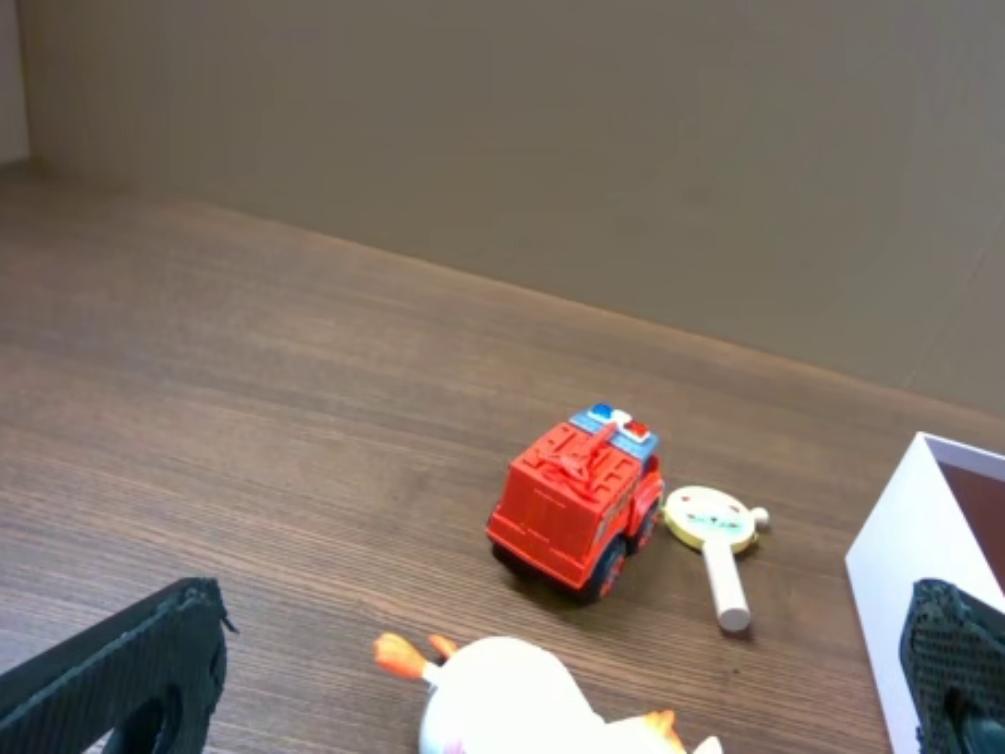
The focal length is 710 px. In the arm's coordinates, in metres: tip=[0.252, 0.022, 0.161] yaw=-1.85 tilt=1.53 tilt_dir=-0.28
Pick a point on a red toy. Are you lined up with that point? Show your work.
Red toy: pixel (583, 491)
Spot straight below the gripper: below the picture
Error right in the picture ≈ 0.032 m
Error up in the picture ≈ 0.167 m
Picture right, in the arm's axes = (cos(yaw), sin(yaw)) = (cos(-1.85), sin(-1.85)) = (-0.276, -0.961)
Picture up, in the arm's axes = (-sin(yaw), cos(yaw)) = (0.961, -0.276)
Move = error right * picture right + error up * picture up = 0.032 * (-0.276, -0.961) + 0.167 * (0.961, -0.276) = (0.152, -0.077) m
Target = tip + move = (0.252, 0.022) + (0.152, -0.077) = (0.404, -0.055) m
Length of the move = sqrt(0.152^2 + (-0.077)^2) = 0.170 m
Lined up (within 0.02 m)? 0.170 >= 0.02, so no
